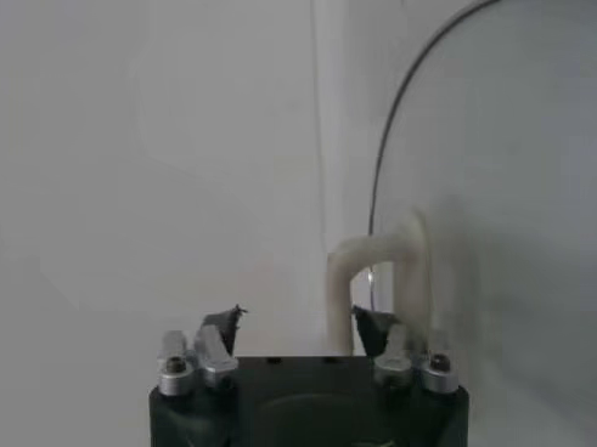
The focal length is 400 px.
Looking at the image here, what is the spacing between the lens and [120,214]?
0.492 metres

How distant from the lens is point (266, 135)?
528 millimetres

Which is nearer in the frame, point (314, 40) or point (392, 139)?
point (392, 139)

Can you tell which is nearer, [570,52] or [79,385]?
[570,52]

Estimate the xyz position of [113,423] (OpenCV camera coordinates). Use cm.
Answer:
(-25.2, 27.3, 52.5)

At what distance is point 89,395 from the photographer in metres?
0.512

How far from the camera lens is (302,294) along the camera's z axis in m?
0.564

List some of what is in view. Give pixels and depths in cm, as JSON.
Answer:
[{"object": "cover", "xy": [517, 194], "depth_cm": 16.1}]

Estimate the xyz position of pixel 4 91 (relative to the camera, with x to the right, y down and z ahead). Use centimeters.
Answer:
(-34.2, -15.3, 44.4)

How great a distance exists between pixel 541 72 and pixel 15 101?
523mm

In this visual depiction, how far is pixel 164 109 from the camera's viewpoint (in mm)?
490

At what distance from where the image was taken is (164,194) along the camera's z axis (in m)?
0.502

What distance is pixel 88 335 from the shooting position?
0.501m

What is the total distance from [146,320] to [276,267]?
186 millimetres

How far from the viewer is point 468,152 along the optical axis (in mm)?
191

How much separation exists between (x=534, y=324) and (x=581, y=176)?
0.059 metres

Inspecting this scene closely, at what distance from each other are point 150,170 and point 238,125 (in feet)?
0.415

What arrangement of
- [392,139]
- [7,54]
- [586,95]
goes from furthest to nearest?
[7,54] > [392,139] > [586,95]
